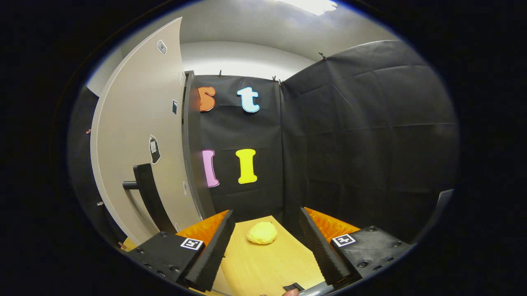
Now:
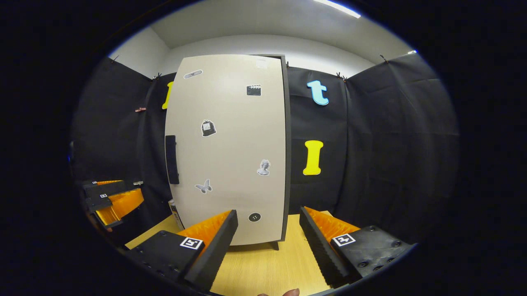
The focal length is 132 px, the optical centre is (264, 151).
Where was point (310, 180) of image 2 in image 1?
[248, 188]
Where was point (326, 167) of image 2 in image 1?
[263, 174]
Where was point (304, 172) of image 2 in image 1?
[240, 181]
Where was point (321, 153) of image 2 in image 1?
[254, 161]
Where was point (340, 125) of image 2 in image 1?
[273, 130]
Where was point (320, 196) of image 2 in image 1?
[262, 202]
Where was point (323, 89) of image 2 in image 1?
[255, 95]
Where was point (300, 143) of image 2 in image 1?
[230, 154]
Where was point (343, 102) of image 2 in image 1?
[277, 107]
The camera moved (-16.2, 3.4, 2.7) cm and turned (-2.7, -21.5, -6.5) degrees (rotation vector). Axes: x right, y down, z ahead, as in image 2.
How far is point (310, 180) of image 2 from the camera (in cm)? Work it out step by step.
Same point in image 1: (248, 188)
Lens distortion: too large to triangulate
Depth ≈ 108.1 cm
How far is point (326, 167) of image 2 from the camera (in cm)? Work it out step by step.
Same point in image 1: (263, 174)
Lens distortion: too large to triangulate
Depth ≈ 108.6 cm
